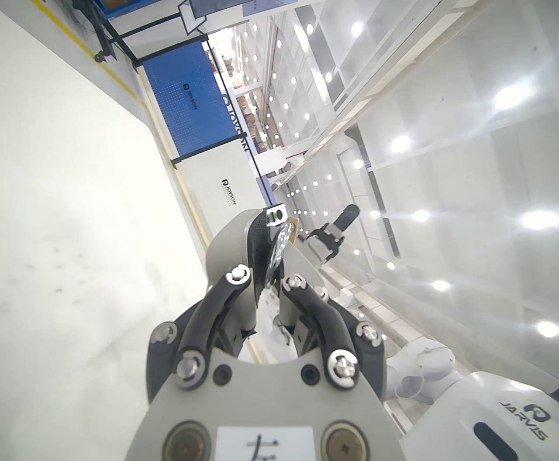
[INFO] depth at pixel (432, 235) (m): 4.276
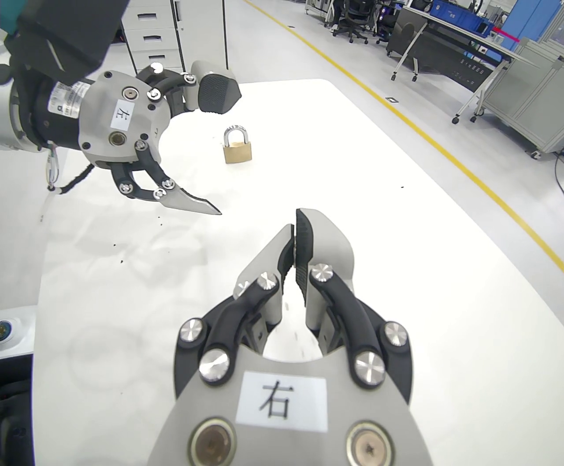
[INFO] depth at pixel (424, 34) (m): 2.280
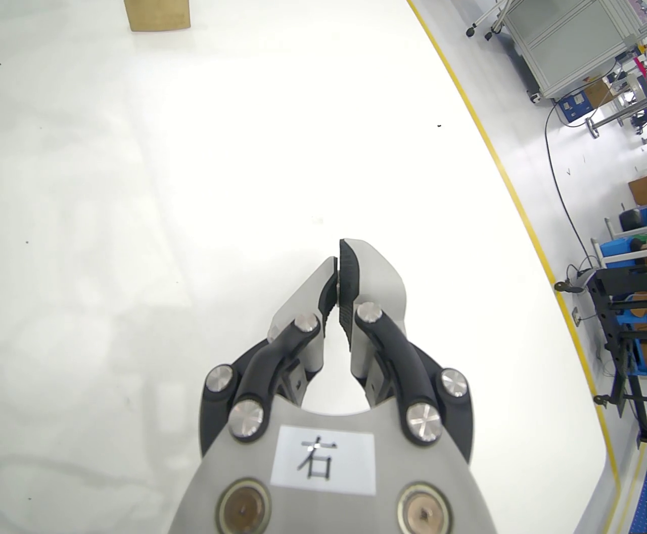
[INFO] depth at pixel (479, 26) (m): 2.042
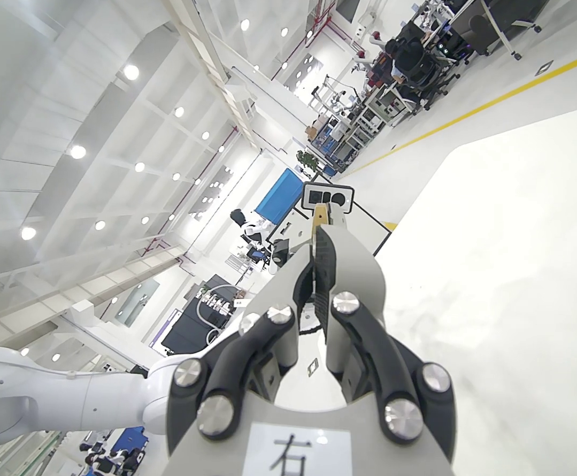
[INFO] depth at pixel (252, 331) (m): 0.090
